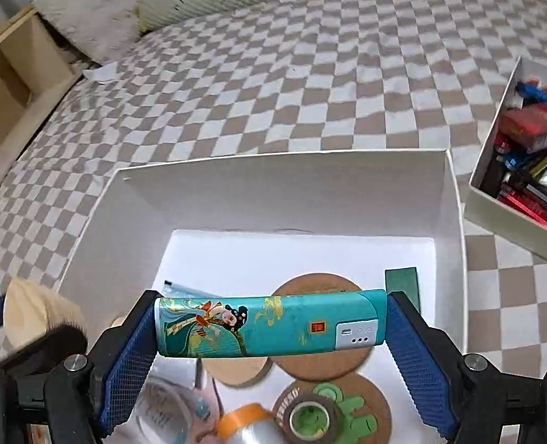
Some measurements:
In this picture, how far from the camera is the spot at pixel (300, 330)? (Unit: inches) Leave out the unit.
4.1
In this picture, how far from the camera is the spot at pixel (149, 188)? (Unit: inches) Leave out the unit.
12.7
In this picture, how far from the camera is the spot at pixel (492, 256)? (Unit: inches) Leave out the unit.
10.1
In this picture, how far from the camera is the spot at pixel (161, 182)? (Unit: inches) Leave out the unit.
12.1
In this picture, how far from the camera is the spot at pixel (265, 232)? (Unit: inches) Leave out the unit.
13.6
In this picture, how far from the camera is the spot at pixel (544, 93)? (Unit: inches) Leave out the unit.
11.4
